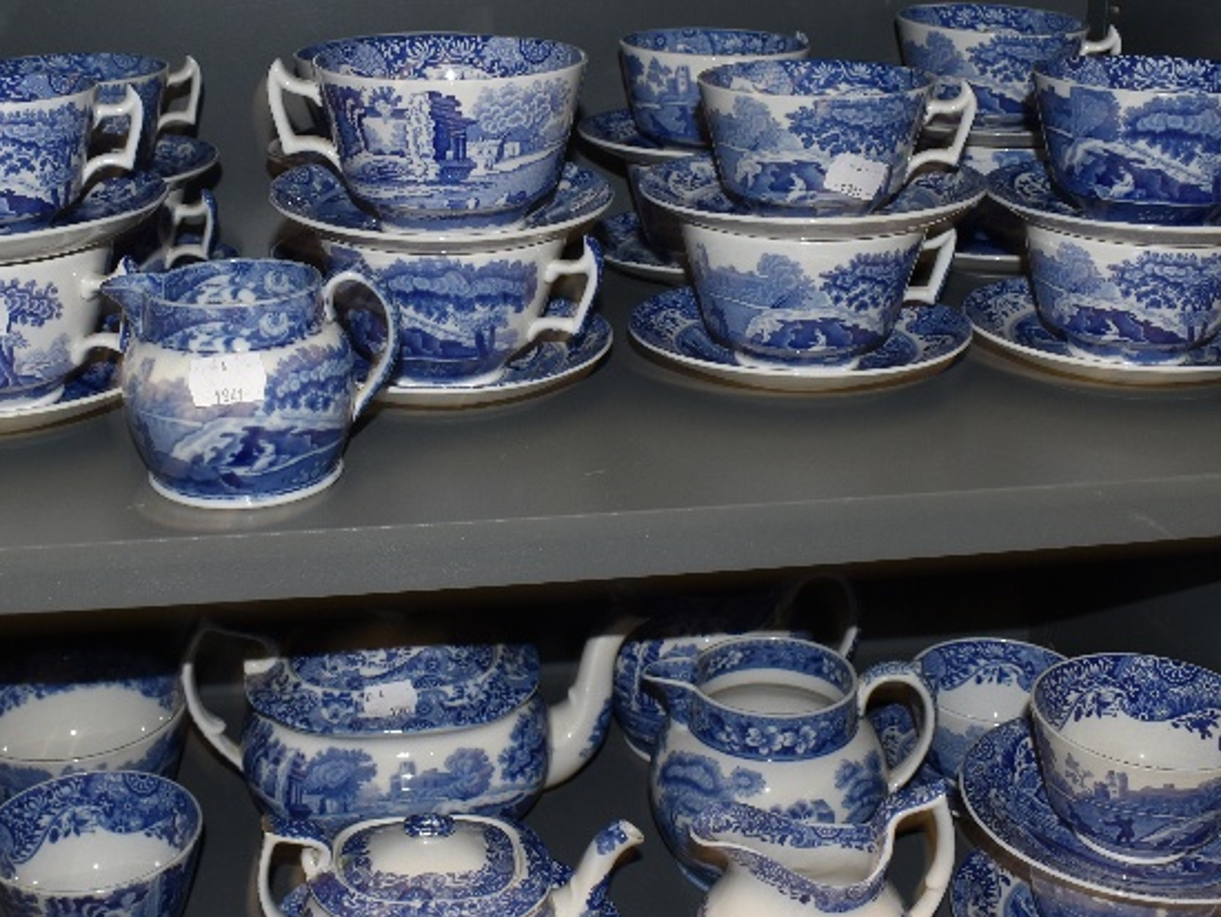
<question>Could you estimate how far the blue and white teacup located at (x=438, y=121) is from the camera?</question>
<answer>81.8 cm.</answer>
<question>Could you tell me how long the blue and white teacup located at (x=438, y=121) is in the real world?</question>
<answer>It measures roughly 11.7 cm.</answer>
